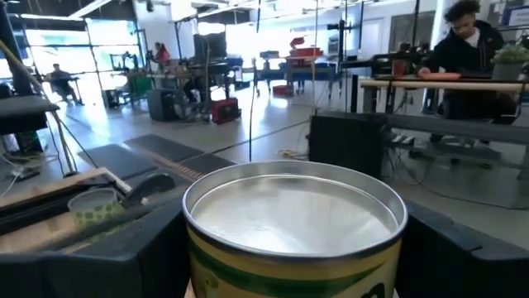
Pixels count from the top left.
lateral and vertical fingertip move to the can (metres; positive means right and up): 0.001, -0.003
